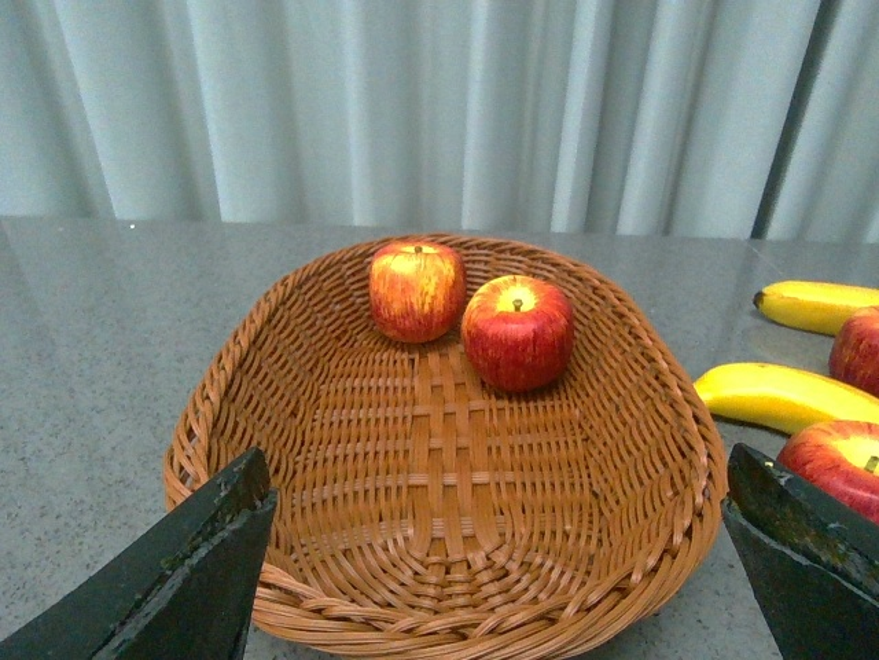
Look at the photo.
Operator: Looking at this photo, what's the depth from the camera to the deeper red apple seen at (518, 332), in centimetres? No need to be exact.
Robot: around 31 cm
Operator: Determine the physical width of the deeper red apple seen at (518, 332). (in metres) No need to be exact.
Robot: around 0.07 m
